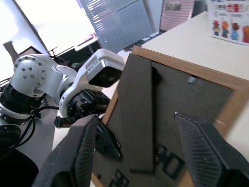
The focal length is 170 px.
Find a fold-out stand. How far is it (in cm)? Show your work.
Pixel: (140, 116)
Edge pixels: (134, 55), (136, 172)
Apparent size = √((136 − 134)² + (172 − 55)²) = 117 px
Real size ≈ 12.7 cm
Depth = focal length × real size ÷ apparent size = 170 × 12.7 ÷ 117 = 18.5 cm
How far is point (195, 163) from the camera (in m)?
0.079
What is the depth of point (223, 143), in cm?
6.7
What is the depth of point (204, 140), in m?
0.069
